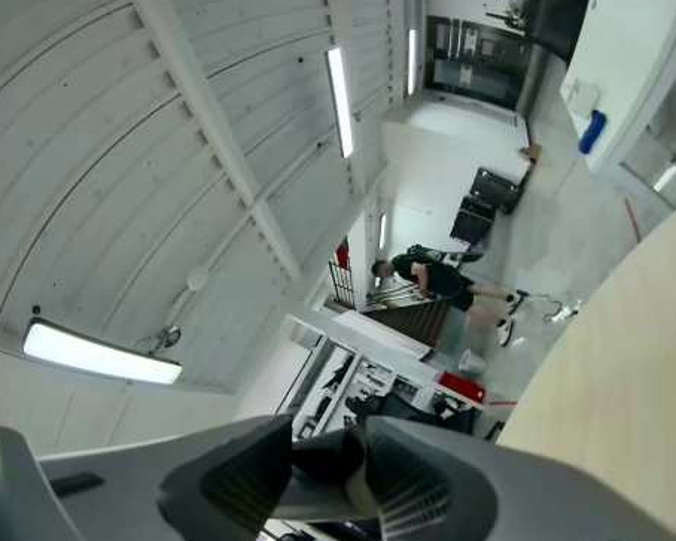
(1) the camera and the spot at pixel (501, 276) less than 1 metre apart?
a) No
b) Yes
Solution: a
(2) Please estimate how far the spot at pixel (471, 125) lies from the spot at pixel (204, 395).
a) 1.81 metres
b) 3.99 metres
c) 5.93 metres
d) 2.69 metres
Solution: c
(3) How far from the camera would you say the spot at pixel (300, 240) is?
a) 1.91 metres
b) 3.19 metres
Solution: b
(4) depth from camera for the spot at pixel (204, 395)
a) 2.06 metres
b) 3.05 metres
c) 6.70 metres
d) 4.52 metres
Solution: a
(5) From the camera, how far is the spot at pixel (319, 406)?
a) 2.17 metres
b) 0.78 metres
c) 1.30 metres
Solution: a
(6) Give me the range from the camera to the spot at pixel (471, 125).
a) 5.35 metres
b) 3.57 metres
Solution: b
